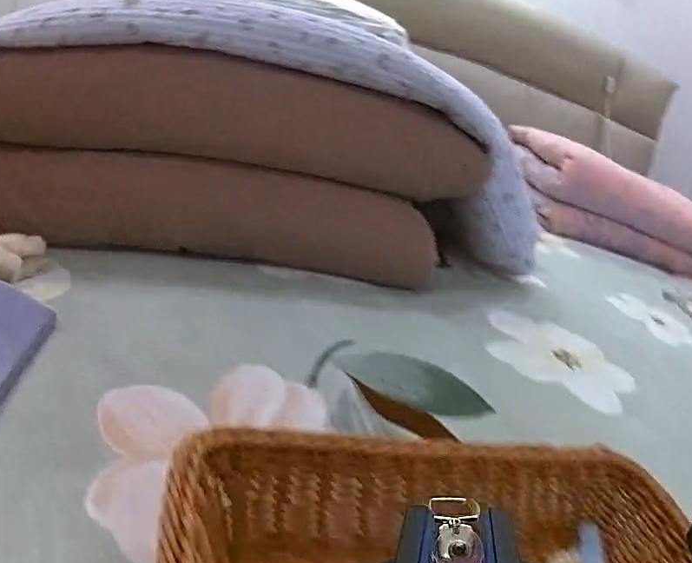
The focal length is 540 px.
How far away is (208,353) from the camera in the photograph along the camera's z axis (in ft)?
1.395

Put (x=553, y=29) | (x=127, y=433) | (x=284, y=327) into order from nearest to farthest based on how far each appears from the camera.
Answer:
(x=127, y=433), (x=284, y=327), (x=553, y=29)

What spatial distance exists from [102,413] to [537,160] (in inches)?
50.78

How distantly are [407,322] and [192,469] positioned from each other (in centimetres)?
36.8

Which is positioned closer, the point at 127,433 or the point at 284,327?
the point at 127,433

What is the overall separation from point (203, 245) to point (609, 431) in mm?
461

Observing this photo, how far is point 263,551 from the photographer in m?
0.246

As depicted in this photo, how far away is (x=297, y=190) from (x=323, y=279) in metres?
0.104

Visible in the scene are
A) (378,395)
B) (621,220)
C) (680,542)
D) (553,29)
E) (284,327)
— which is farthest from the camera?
(553,29)

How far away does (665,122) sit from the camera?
1.896 m

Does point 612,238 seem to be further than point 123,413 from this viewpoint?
Yes

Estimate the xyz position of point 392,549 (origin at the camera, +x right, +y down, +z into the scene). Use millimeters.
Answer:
(21, 144, 264)

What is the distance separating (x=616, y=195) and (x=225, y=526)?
124.4cm

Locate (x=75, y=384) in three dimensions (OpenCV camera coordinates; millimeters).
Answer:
(-199, 63, 348)

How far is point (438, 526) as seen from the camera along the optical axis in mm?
105

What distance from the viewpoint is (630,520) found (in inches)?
10.92

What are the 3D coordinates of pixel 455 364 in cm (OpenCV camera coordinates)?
(10.4, 7.9, 50.1)

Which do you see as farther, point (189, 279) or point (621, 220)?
point (621, 220)

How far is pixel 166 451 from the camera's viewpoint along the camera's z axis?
313 millimetres

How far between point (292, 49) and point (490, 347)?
0.386 m

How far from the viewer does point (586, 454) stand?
11.64 inches

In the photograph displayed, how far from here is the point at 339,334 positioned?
50.2 centimetres

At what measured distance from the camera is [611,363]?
0.595 metres
